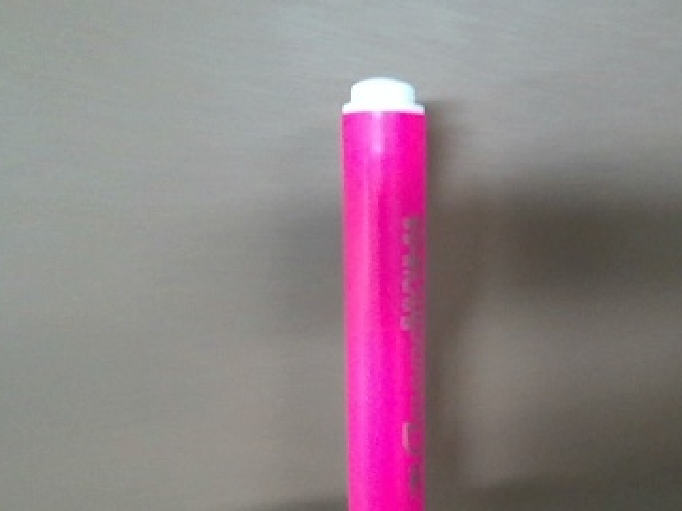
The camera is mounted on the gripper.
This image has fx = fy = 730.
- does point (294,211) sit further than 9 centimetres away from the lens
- Yes
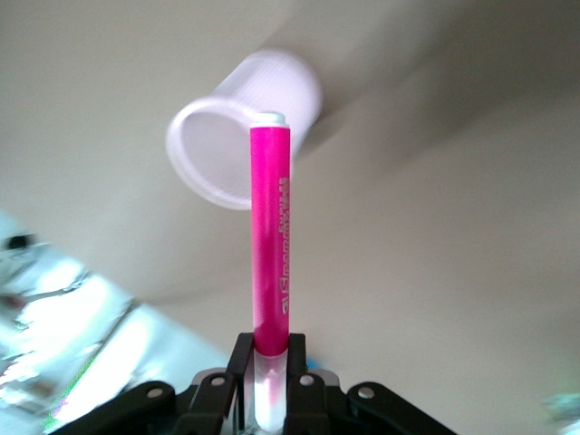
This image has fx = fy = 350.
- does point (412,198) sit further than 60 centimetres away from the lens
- No
